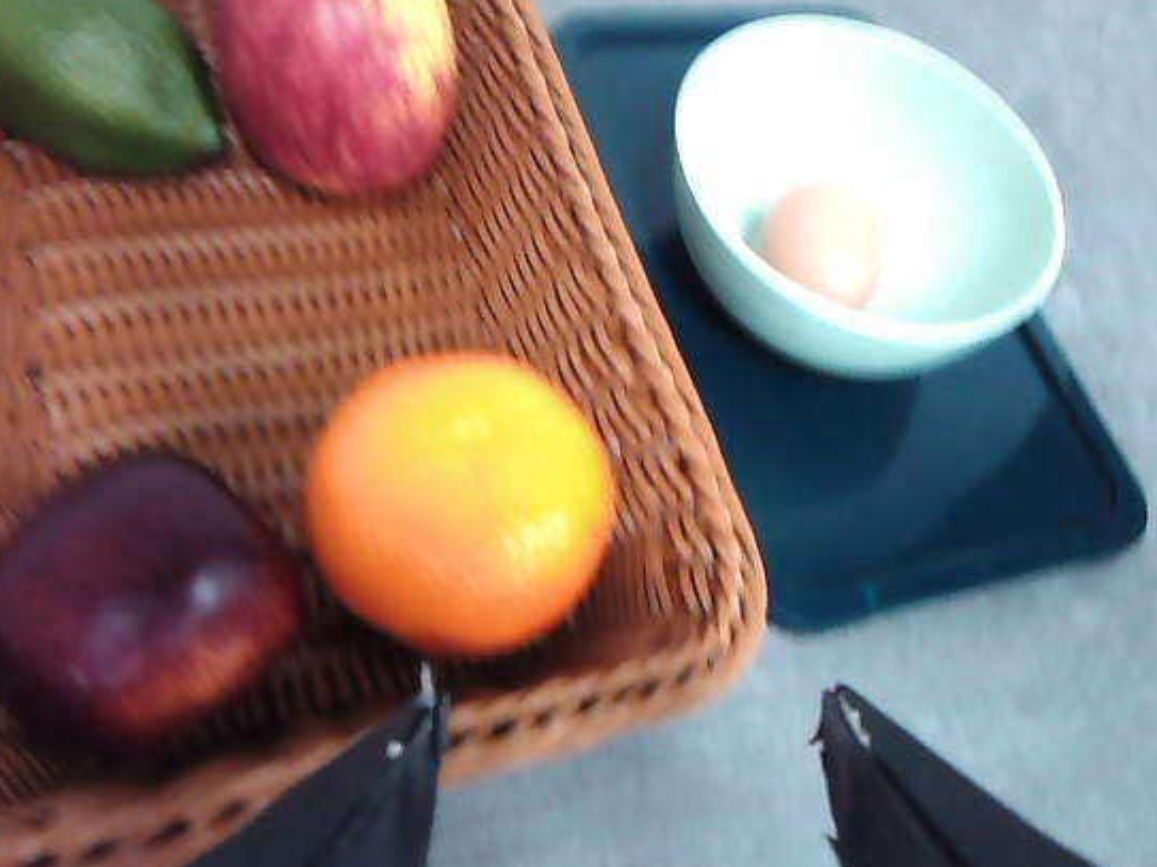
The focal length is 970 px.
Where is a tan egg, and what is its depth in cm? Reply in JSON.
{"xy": [821, 241], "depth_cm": 36.9}
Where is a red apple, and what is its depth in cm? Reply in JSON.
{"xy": [339, 82], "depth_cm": 27.4}
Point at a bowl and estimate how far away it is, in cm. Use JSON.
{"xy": [793, 103], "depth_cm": 37.8}
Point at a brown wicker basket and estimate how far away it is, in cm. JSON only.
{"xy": [197, 312], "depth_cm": 29.5}
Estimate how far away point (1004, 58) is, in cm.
47.9
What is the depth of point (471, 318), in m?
0.318
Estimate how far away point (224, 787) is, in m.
0.189
